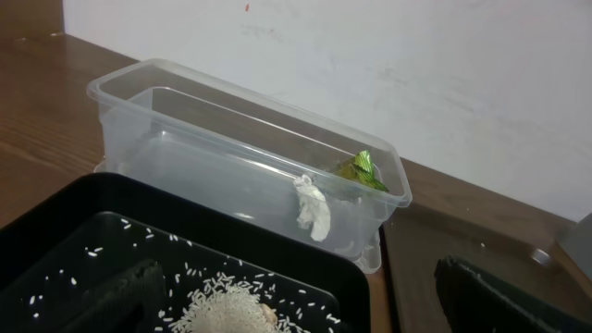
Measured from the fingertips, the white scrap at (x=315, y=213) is 20.4 centimetres away.
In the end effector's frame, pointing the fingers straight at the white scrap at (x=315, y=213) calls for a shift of 1.7 centimetres right and 10.0 centimetres down.
